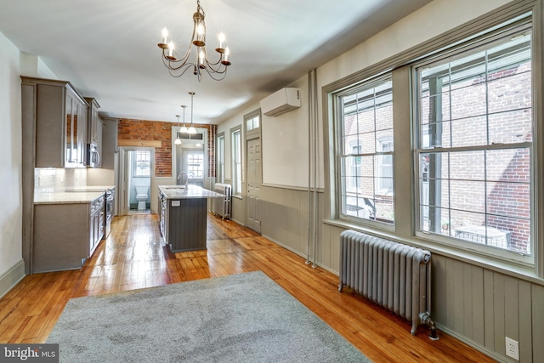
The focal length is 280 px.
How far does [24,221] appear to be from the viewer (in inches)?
133

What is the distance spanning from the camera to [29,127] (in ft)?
11.0

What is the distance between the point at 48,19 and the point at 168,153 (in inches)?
224

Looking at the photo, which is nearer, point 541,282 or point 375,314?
point 541,282

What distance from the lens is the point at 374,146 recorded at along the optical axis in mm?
3082

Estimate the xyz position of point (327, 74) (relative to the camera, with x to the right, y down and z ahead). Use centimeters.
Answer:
(73, -140, 362)

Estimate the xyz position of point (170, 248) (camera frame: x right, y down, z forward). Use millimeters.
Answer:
(-1654, 1093, 4523)

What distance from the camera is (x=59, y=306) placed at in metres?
2.64

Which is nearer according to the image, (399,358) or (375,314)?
(399,358)

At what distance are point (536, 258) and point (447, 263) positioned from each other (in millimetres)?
590

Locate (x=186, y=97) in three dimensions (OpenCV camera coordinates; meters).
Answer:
(-1.65, -1.63, 5.38)

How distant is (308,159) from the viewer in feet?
13.0

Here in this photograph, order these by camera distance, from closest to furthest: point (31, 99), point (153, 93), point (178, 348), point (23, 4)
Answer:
point (178, 348), point (23, 4), point (31, 99), point (153, 93)

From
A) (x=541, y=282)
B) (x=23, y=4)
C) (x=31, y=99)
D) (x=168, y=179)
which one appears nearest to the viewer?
(x=541, y=282)

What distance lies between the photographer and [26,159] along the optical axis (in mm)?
3348

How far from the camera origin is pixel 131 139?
7.82 metres

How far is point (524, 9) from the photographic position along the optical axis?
5.79ft

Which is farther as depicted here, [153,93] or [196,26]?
[153,93]

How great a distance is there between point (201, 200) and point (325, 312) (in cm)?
270

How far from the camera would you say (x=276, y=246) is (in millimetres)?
4824

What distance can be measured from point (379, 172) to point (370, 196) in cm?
31

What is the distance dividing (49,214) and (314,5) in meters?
3.88

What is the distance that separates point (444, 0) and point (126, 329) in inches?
146
